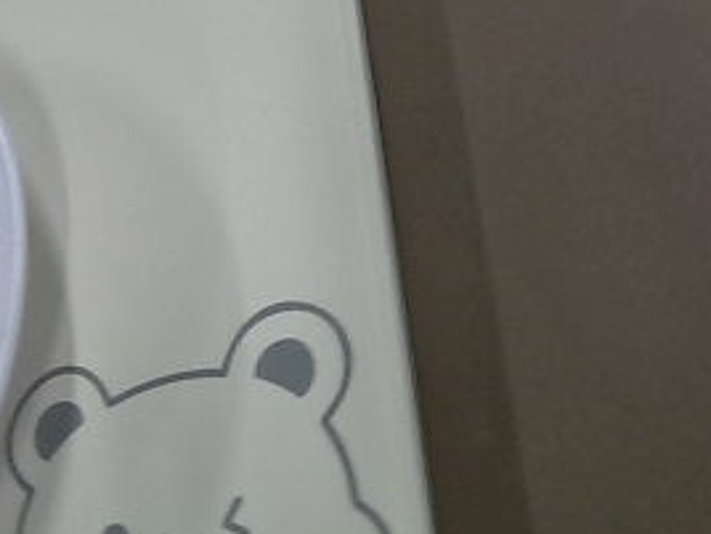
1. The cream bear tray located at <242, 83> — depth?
Close to 33.9cm.
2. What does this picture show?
A pale surface printed with a grey outline of a cartoon bear lies beside a plain brown area, with a bit of a whitish curved object at the left edge.
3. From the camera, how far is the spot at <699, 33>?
I'd estimate 28.5cm.
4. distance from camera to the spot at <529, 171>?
Somewhere near 29.3cm.
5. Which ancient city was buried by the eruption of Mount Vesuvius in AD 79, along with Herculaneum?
The Roman city of Pompeii was buried by that eruption.
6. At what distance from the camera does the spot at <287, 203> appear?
About 31.9cm.
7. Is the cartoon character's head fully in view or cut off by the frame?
Cut off at the bottom
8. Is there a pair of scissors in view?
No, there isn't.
